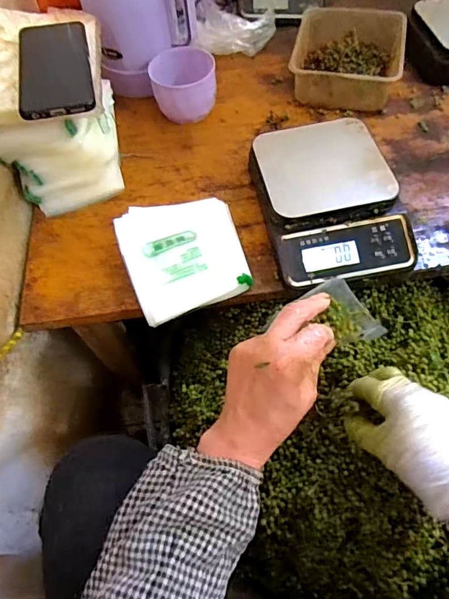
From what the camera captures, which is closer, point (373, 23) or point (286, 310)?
point (286, 310)

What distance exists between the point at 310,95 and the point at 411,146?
0.159 metres

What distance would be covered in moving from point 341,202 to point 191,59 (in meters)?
0.328

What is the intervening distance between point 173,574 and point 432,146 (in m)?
0.584

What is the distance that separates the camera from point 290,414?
0.321 meters

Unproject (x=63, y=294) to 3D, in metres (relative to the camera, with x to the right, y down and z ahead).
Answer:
(-0.187, -0.006, 0.513)

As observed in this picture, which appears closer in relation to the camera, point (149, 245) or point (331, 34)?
point (149, 245)

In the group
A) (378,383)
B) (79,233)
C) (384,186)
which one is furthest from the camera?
(79,233)

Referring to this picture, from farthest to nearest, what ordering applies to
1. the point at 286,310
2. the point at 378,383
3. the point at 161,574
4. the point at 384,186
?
the point at 384,186, the point at 378,383, the point at 286,310, the point at 161,574

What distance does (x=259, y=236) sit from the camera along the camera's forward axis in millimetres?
538

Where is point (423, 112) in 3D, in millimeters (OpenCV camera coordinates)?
(287, -269, 637)

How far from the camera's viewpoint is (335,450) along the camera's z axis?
1.397 feet

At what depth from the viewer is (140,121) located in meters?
0.671

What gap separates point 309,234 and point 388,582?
35.7 cm

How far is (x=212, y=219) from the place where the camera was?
1.769ft

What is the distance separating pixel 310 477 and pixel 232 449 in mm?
139

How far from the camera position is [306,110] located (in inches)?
25.92

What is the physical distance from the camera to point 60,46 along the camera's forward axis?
1.686 feet

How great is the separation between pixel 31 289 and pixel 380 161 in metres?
0.437

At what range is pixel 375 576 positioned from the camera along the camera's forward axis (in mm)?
430

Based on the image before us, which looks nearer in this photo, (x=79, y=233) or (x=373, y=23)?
(x=79, y=233)

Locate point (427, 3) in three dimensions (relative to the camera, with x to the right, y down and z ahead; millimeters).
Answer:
(310, -452, 676)

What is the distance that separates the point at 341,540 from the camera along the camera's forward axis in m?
0.423
